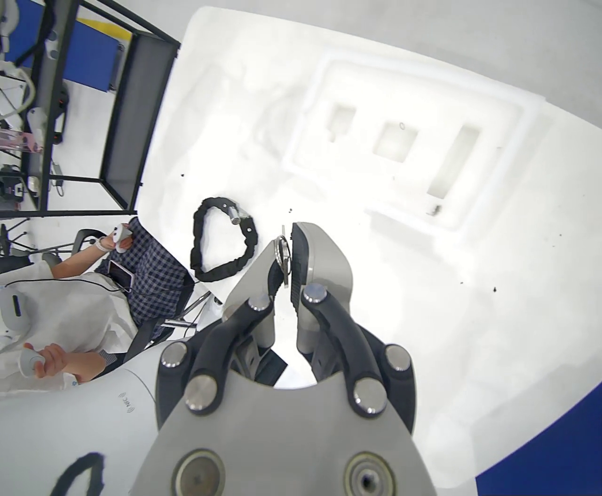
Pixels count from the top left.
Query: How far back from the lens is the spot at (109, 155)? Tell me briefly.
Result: In this image, the depth of the spot at (109, 155) is roughly 1.165m.
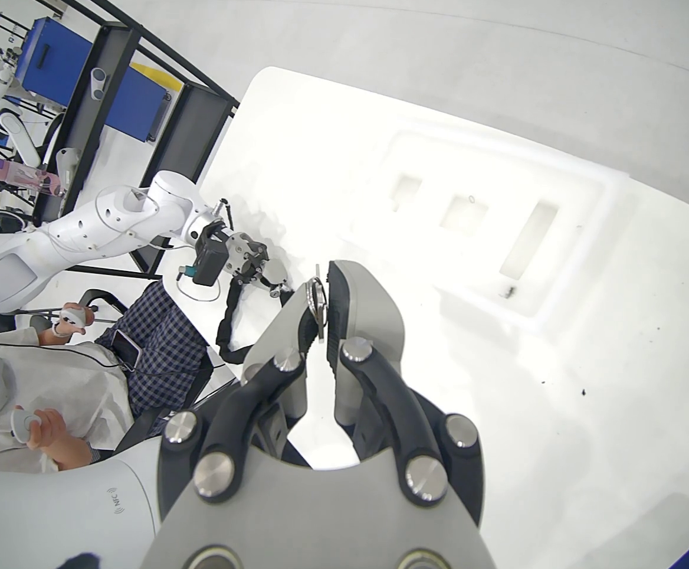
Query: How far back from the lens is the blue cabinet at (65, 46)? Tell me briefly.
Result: In this image, the depth of the blue cabinet at (65, 46) is roughly 1.306m.
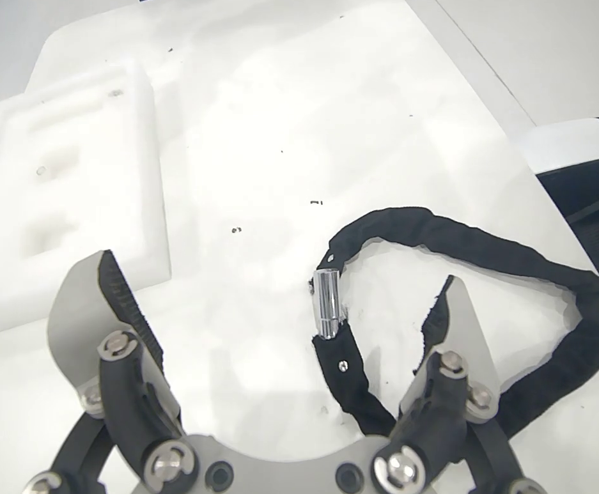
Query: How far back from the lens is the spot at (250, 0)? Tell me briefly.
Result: In this image, the depth of the spot at (250, 0) is roughly 0.501m.
